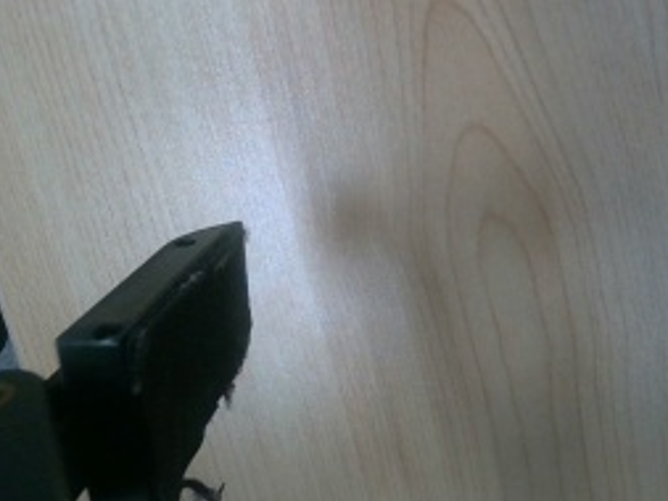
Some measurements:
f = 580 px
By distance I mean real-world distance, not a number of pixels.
(1) Checking: how far is the point at [120, 6] from the point at [402, 462]?
Solution: 13.0 cm
(2) i need the depth for the point at [637, 373]
Solution: 13.4 cm
(3) depth from camera for the point at [402, 462]
Solution: 14.7 cm
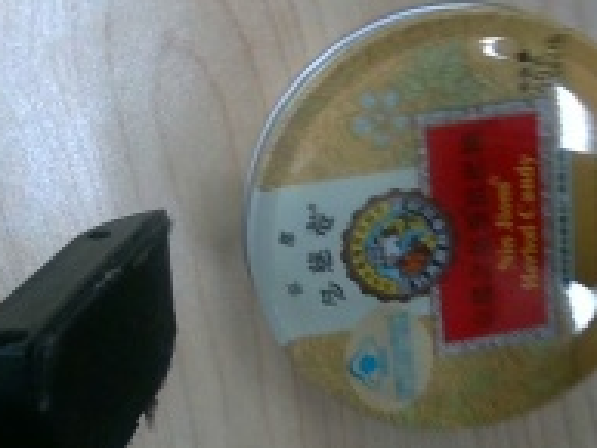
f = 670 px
(4) Checking: how far is the point at [332, 353] from the point at [57, 291]?
Solution: 4.8 cm
(5) i need the depth for the point at [332, 353]
Solution: 11.0 cm
(6) depth from camera for the point at [57, 291]
Solution: 7.6 cm
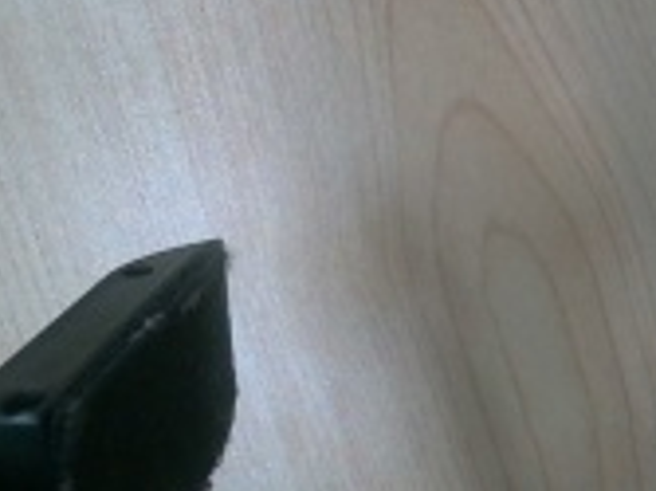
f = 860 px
(7) Checking: how far is the point at [143, 221] from the point at [386, 115]?
Solution: 4.5 cm
(8) i need the depth for the point at [386, 115]
Solution: 14.5 cm
(9) depth from camera for the point at [316, 402]
Solution: 15.0 cm
